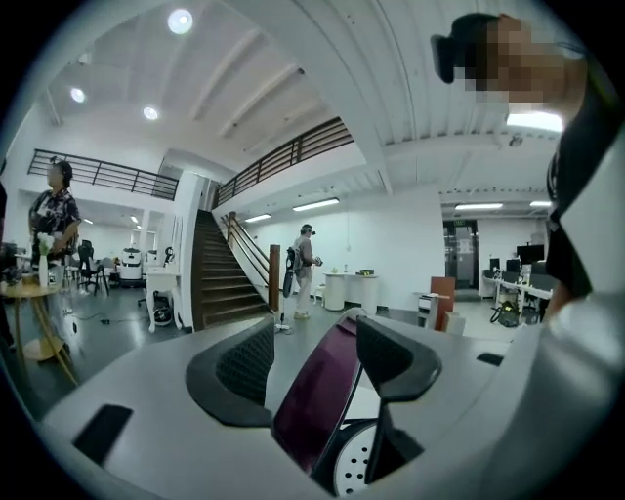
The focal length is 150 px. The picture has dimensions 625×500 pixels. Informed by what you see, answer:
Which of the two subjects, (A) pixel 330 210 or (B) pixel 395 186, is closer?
(B) pixel 395 186

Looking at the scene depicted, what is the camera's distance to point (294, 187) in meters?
2.689

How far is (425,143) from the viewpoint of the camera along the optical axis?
4.621 ft

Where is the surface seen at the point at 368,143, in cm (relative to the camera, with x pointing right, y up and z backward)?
(61.5, 122.7, -145.4)

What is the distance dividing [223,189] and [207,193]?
173.3 cm

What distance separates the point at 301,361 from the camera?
1286 millimetres

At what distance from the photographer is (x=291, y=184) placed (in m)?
2.631

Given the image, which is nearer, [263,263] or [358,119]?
[358,119]

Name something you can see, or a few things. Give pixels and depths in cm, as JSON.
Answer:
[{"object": "single staircase", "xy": [220, 277], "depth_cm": 255.2}]

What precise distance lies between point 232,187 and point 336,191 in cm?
355.1

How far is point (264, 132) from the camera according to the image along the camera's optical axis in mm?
4927

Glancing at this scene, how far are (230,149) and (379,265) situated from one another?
7.349 meters

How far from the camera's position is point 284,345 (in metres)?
1.570

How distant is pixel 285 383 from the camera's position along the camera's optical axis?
38.38 inches

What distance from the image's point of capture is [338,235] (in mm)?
3419

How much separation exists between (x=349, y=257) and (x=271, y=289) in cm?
177.0

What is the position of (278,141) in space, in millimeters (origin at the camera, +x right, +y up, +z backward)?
(-1543, 4444, -5239)

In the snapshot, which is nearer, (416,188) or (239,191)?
(416,188)
